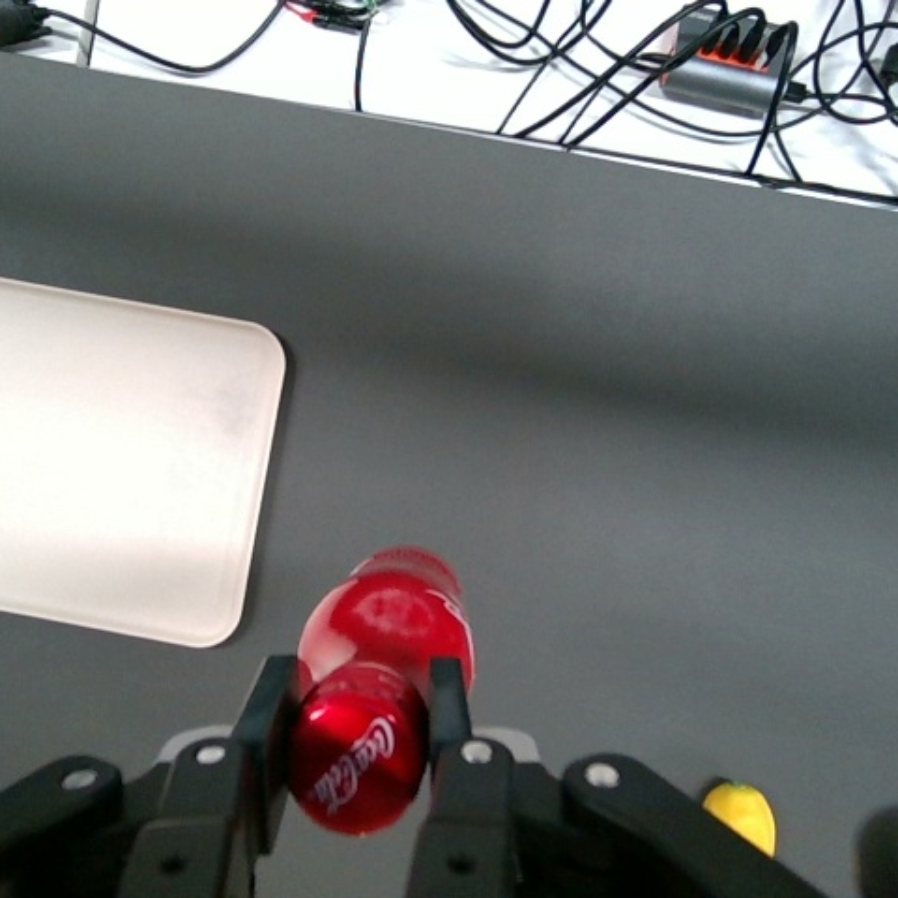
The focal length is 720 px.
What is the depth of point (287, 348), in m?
0.59
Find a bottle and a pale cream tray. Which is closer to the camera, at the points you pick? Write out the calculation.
Bottle: at (375, 635), depth ≈ 18.7 cm
Pale cream tray: at (34, 449), depth ≈ 59.1 cm
Compare the depths: 18.7 < 59.1
Closer to the camera: bottle
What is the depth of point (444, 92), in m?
0.59
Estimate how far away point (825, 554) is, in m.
0.59
